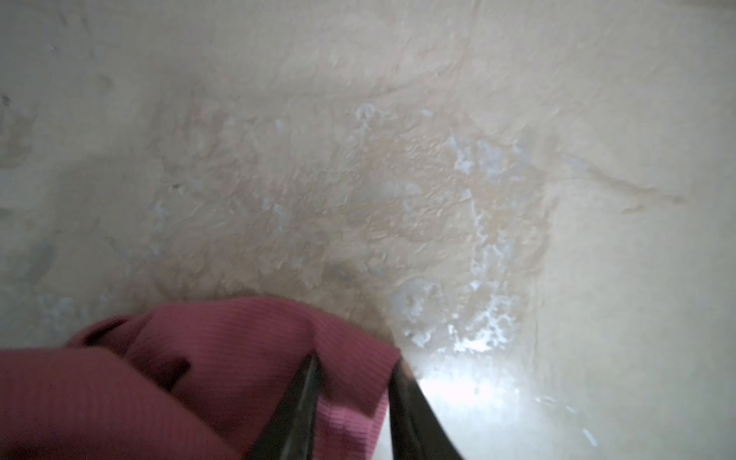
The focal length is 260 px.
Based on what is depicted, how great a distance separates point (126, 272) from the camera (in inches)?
3.85

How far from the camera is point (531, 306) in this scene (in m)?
0.095

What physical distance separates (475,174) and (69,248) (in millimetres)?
152

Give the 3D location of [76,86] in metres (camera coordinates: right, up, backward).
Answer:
(-0.098, 0.045, -0.090)

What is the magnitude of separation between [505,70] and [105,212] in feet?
0.490

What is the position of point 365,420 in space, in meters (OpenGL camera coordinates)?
(0.004, -0.066, -0.091)

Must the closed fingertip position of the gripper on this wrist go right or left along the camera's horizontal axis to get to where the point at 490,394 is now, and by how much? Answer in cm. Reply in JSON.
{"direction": "right", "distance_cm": 5.3}

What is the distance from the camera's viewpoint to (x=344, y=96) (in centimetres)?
8.8

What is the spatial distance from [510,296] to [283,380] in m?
0.087

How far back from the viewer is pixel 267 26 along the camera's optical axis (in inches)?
3.40

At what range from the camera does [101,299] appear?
9.9cm

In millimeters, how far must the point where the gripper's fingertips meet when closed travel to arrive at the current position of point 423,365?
28

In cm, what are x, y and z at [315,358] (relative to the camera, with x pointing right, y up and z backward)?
(-1.4, -4.6, -9.4)

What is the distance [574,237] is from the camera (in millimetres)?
91

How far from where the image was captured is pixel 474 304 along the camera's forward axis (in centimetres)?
9.5

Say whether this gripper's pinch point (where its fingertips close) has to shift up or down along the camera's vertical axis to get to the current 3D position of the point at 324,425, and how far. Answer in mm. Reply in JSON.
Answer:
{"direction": "down", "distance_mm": 19}

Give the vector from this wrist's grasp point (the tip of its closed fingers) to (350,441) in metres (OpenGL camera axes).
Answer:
(0.000, -0.024, 0.000)

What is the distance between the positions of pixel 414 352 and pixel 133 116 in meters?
0.130

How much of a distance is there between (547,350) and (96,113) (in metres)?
0.183

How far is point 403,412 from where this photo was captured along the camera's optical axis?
7.0cm

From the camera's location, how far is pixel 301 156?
3.58 inches

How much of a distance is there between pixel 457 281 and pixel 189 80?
0.115 meters
